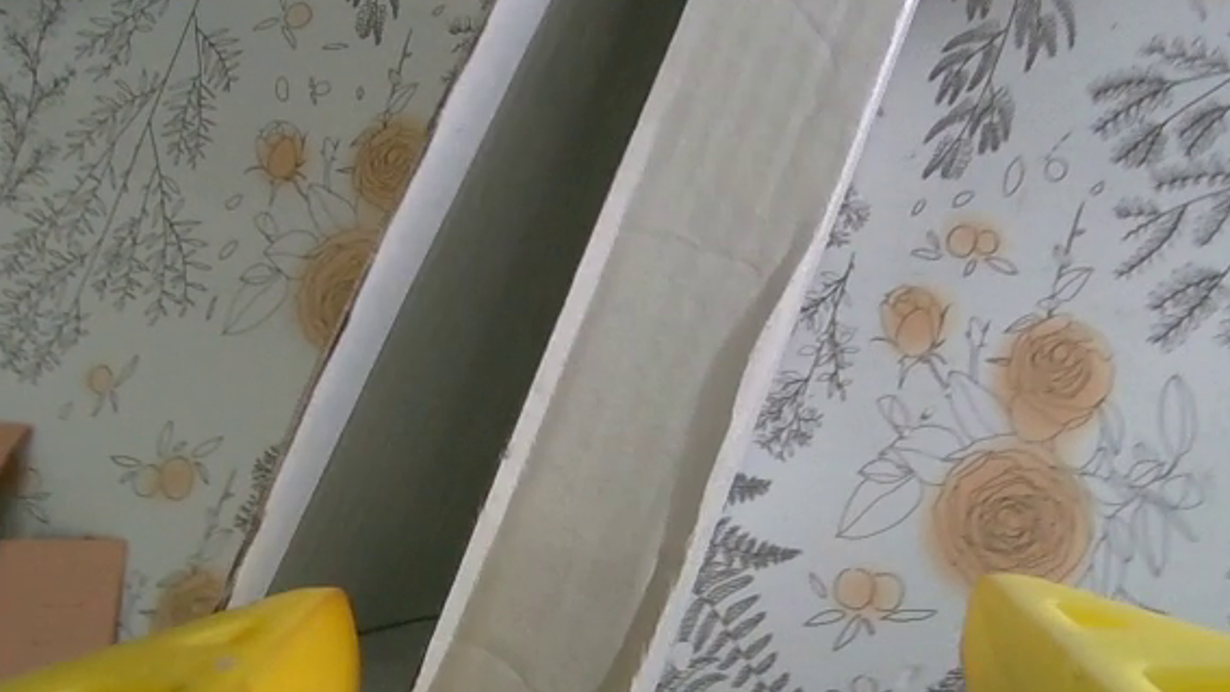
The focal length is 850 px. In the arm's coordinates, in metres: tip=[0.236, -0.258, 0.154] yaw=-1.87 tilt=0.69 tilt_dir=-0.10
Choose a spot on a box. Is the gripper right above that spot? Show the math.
Box: pixel (580, 421)
Where the gripper would land: (659, 625)
Offset right in the picture ≈ -0.008 m
Offset up in the picture ≈ 0.023 m
Picture right, in the arm's axes = (cos(yaw), sin(yaw)) = (cos(-1.87), sin(-1.87)) = (-0.295, -0.956)
Picture up, in the arm's axes = (-sin(yaw), cos(yaw)) = (0.956, -0.295)
Move = offset right * picture right + offset up * picture up = -0.008 * (-0.295, -0.956) + 0.023 * (0.956, -0.295) = (0.024, 0.001) m
New position = tip + move = (0.236, -0.258) + (0.024, 0.001) = (0.260, -0.257) m
Distance to move = sqrt(0.024^2 + 0.001^2) = 0.024 m
Lined up (within 0.02 m)? 0.024 >= 0.02, so no
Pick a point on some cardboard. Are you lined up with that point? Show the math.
Cardboard: pixel (50, 612)
Where the gripper would land: (659, 625)
Offset right in the picture ≈ -0.199 m
Offset up in the picture ≈ -0.015 m
Picture right, in the arm's axes = (cos(yaw), sin(yaw)) = (cos(-1.87), sin(-1.87)) = (-0.295, -0.956)
Picture up, in the arm's axes = (-sin(yaw), cos(yaw)) = (0.956, -0.295)
Move = offset right * picture right + offset up * picture up = -0.199 * (-0.295, -0.956) + (-0.015) * (0.956, -0.295) = (0.044, 0.195) m
New position = tip + move = (0.236, -0.258) + (0.044, 0.195) = (0.280, -0.063) m
Distance to move = sqrt(0.044^2 + 0.195^2) = 0.200 m
Lined up (within 0.02 m)? 0.200 >= 0.02, so no
